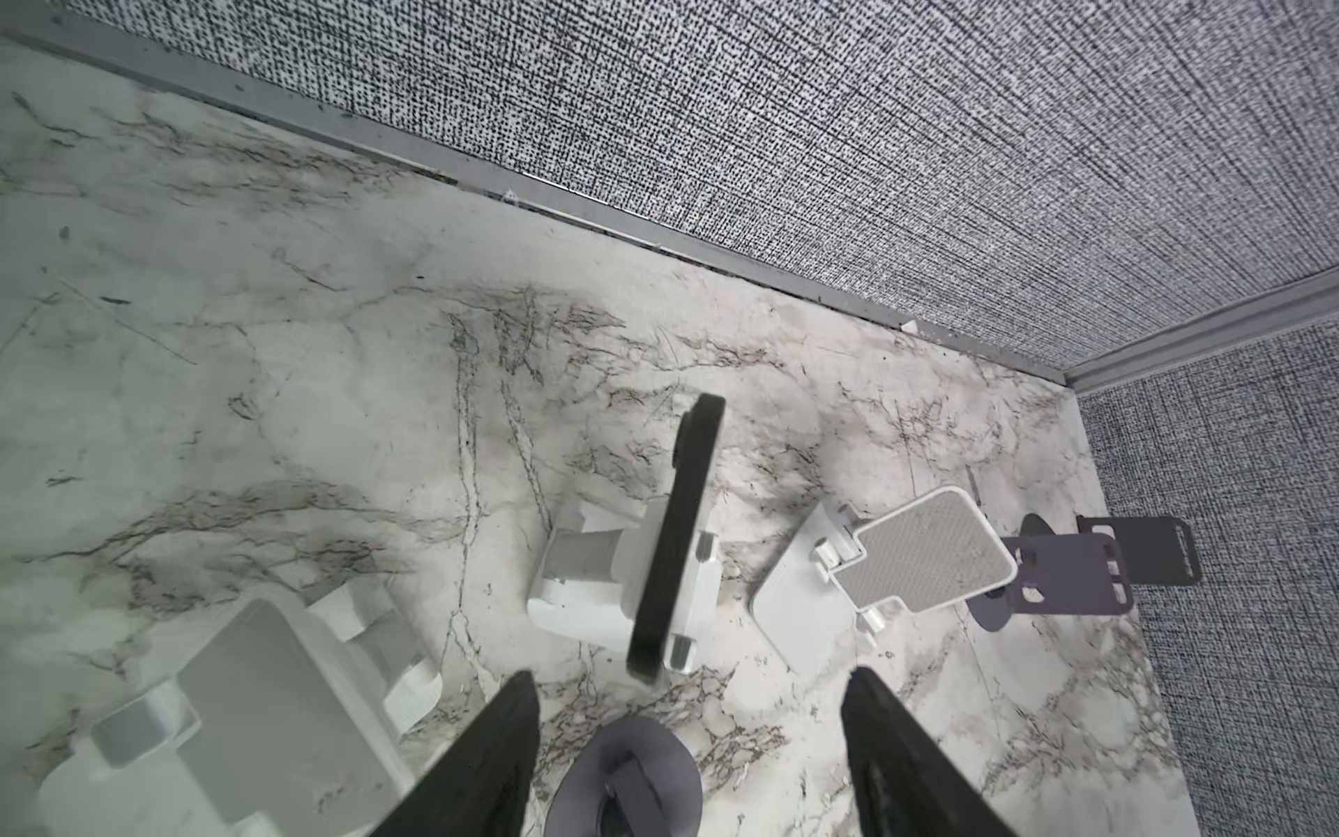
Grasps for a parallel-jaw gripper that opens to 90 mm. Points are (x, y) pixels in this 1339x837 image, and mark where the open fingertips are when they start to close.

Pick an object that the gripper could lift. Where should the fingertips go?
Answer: [[894, 491], [974, 603]]

